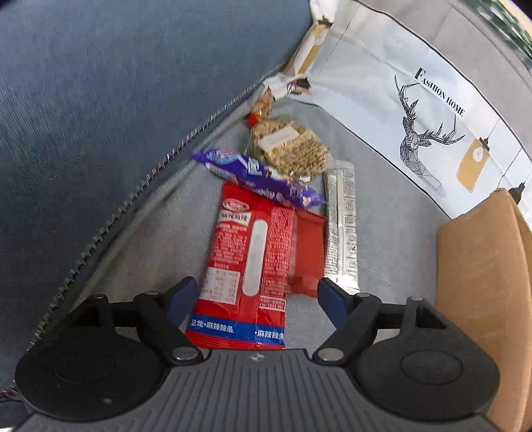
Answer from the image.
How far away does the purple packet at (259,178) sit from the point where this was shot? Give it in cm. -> The depth is 19.3 centimeters.
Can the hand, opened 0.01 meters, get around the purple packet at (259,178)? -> No
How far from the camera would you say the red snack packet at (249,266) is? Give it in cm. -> Somewhere near 16.6 centimeters.
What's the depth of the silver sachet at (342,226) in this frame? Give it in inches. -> I'd say 8.8 inches.
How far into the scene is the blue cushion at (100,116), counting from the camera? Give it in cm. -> 8.0 centimeters.
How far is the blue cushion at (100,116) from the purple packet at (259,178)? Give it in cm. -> Straight line: 13.1 centimeters.
